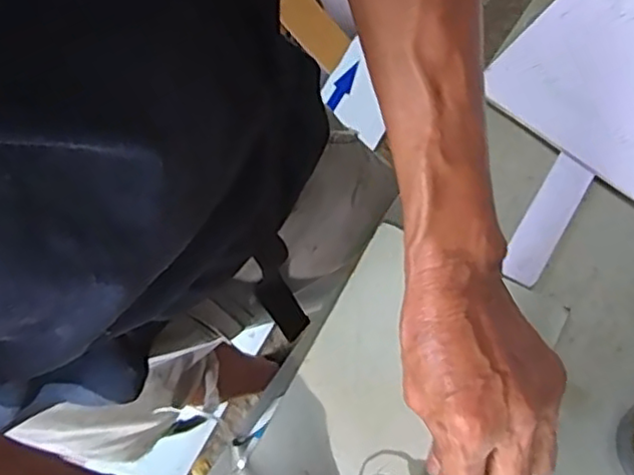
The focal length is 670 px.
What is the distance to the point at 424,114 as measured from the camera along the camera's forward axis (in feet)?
1.12

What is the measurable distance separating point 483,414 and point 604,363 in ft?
0.47

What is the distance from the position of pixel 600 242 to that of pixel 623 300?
43 mm

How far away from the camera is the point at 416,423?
40.8cm

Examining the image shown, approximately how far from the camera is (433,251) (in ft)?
1.13

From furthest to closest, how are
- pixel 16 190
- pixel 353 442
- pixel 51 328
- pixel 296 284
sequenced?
pixel 296 284 → pixel 353 442 → pixel 51 328 → pixel 16 190

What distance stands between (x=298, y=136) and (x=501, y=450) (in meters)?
0.23

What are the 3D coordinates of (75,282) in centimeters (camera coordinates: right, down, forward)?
(-10.5, 1.9, 30.6)

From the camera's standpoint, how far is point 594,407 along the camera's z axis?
40.1 cm

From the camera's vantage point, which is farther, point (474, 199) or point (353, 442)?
point (353, 442)

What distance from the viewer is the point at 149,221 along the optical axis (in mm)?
307

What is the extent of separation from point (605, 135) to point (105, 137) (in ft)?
1.13

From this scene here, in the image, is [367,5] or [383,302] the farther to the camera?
[383,302]

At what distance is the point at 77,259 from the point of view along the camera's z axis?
299 mm

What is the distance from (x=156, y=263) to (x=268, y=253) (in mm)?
109

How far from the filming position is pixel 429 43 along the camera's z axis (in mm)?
337

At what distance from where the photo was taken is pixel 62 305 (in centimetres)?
31.8

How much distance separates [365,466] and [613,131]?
0.941 feet

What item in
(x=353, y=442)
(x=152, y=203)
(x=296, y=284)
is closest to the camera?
(x=152, y=203)

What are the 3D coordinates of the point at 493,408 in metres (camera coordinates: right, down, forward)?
(0.084, 0.082, 0.312)

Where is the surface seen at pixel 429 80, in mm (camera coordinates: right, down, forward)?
(59, -82, 340)

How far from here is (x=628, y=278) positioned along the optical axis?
42.0cm

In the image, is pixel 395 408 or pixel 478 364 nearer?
pixel 478 364
